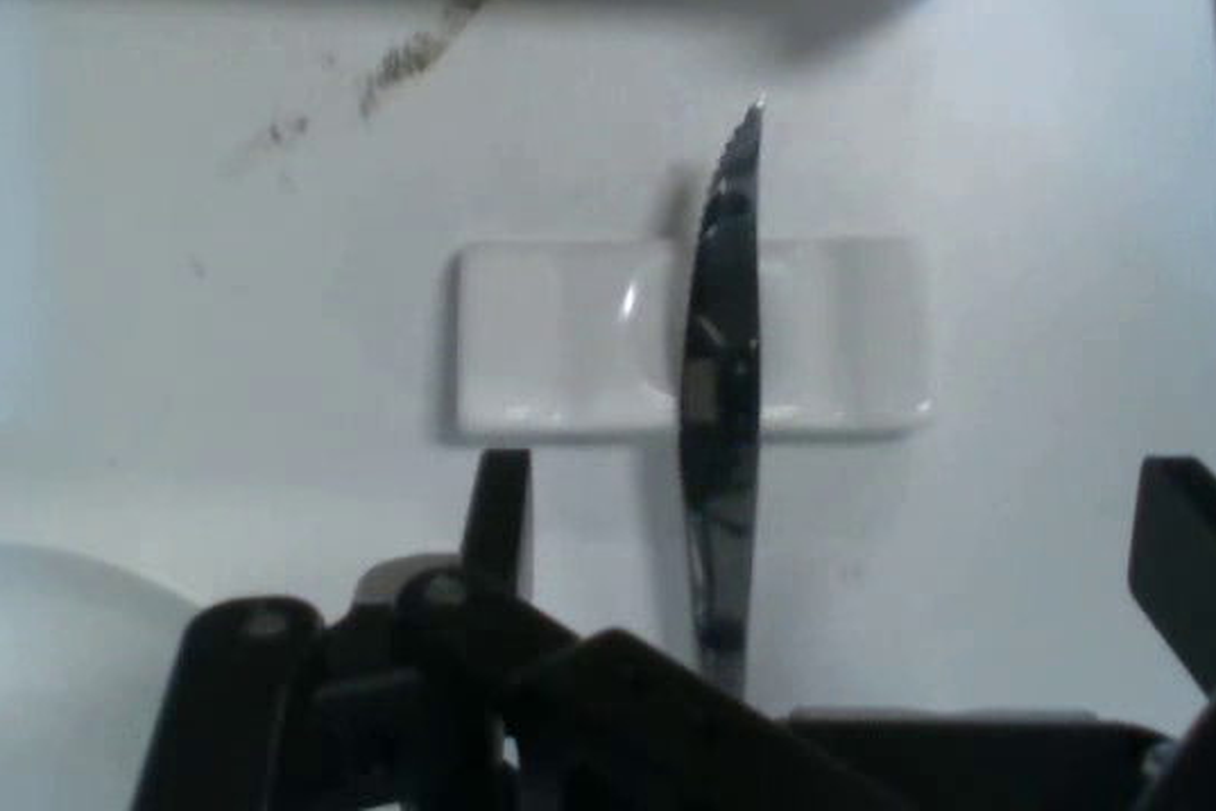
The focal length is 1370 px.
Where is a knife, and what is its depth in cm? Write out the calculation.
Pixel: (723, 318)
Edges: (680, 399), (759, 399)
Size in the image = 759 - 680 = 79 px
Physical size ≈ 1.6 cm
Distance = focal length * physical size / size in the image = 1370 * 1.6 / 79 = 27.7 cm
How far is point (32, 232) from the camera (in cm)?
29.0
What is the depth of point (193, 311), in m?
0.290
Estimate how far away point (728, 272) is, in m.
0.280
